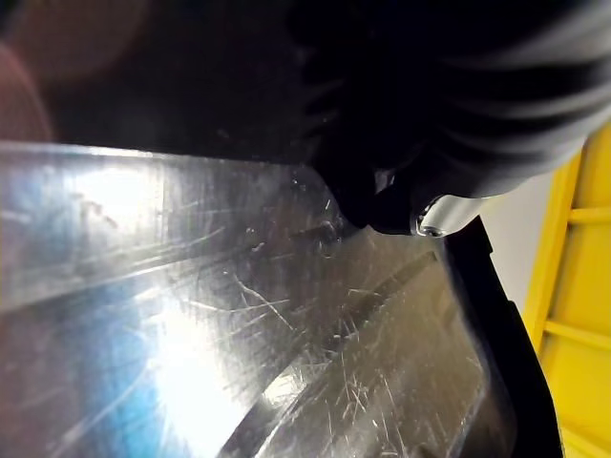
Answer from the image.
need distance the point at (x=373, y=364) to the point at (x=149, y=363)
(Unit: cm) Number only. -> 8.8
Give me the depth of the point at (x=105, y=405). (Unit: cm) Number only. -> 6.1
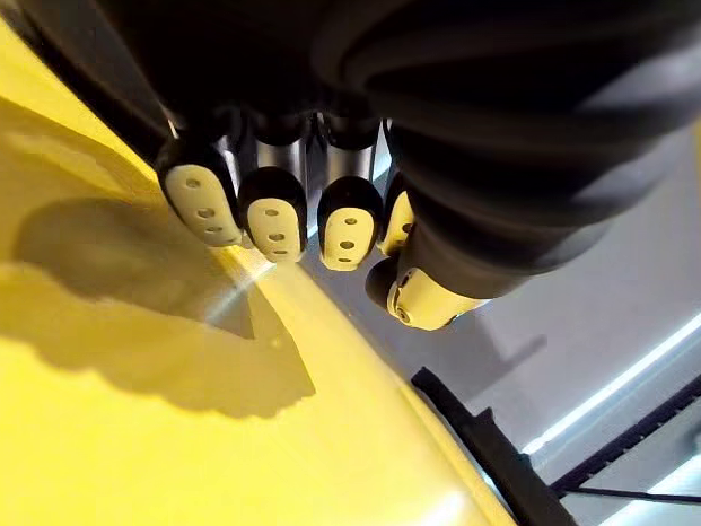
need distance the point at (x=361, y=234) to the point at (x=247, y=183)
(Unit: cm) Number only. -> 3.7
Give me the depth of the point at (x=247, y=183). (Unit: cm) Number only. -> 9.9
